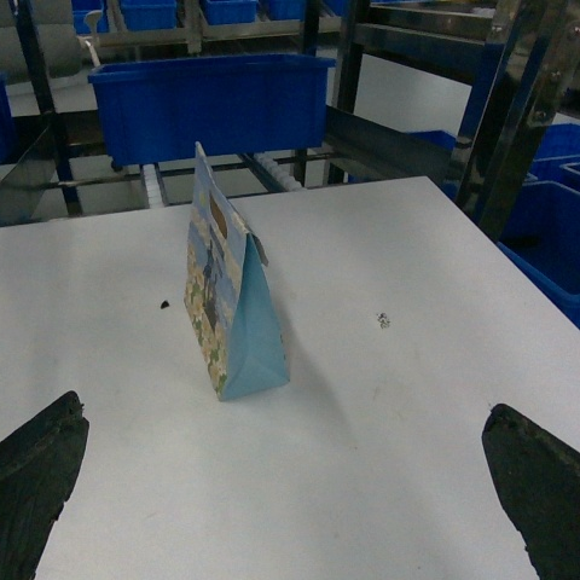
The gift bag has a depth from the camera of 334 millimetres.
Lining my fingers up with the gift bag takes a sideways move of 23 millimetres left.
